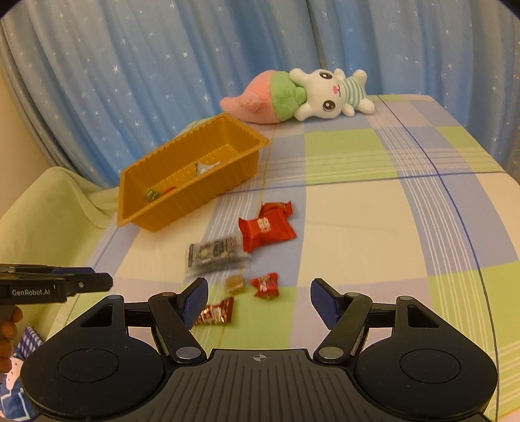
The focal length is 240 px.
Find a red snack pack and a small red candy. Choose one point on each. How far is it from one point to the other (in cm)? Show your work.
Red snack pack: pixel (271, 227), depth ≈ 29.9 cm
Small red candy: pixel (286, 207), depth ≈ 33.4 cm
Gap in the image plane ≈ 3.5 cm
Depth gap = 33.4 − 29.9 = 3.5 cm
Straight-line distance = √(gap in the image plane² + depth gap²) = √(3.5² + 3.5²) = 4.9 cm
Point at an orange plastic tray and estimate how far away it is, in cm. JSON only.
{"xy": [224, 140], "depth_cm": 51.7}
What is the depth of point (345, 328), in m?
0.069
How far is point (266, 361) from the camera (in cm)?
5.4
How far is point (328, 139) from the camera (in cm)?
45.0
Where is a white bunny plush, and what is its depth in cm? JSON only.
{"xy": [333, 94], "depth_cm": 46.5}
